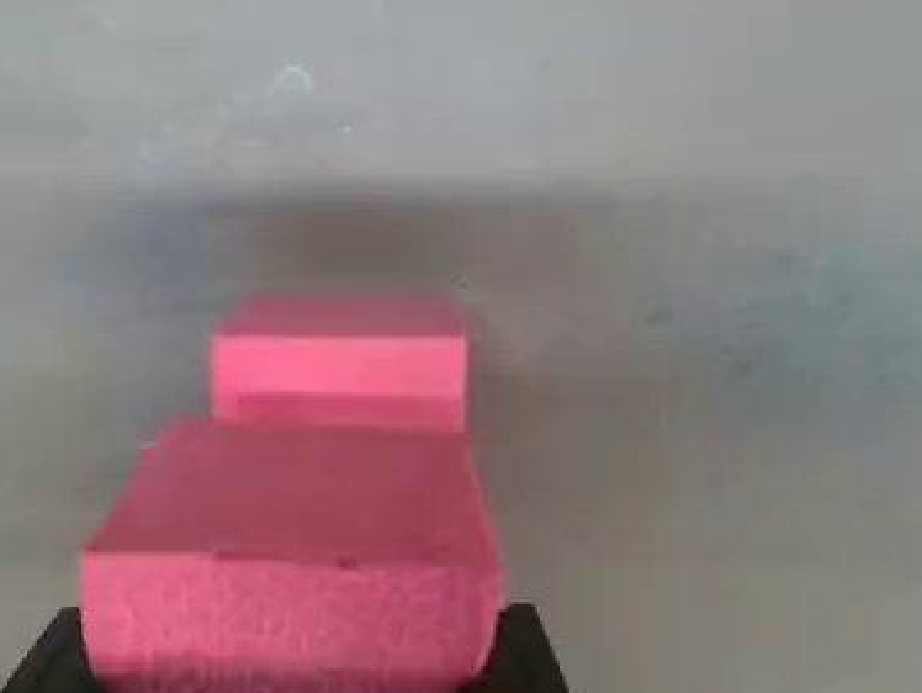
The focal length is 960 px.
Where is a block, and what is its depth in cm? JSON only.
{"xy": [294, 356], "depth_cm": 22.8}
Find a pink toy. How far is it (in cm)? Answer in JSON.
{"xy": [289, 578], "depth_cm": 12.1}
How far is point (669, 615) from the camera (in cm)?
30.7
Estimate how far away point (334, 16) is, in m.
0.268
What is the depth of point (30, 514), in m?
0.300
